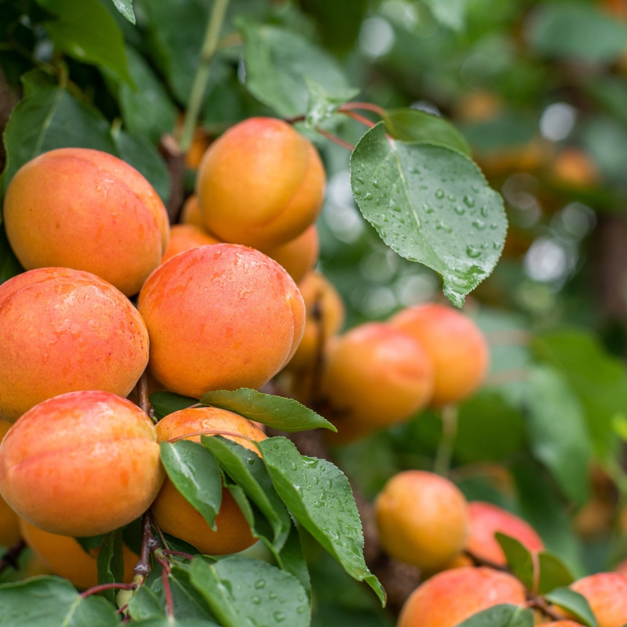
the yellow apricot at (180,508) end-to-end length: 4.2 cm.
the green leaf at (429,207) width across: 3.9 cm.
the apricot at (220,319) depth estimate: 31.6 cm.
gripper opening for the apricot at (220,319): 4.8 cm.
